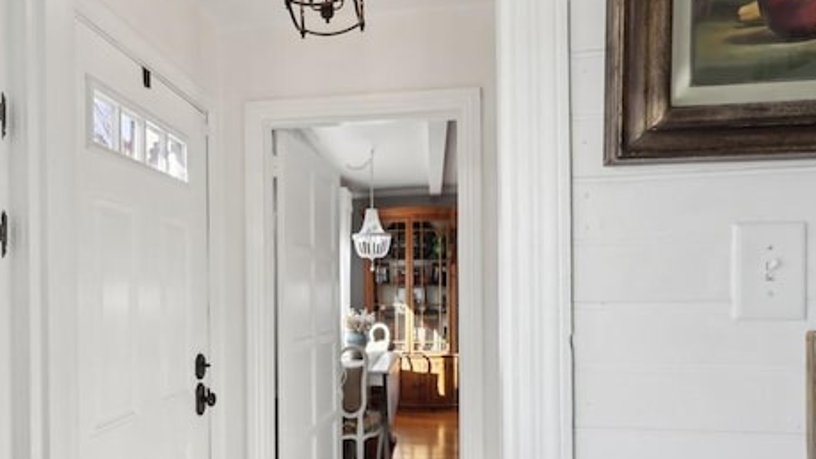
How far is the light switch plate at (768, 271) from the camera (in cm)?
69.6
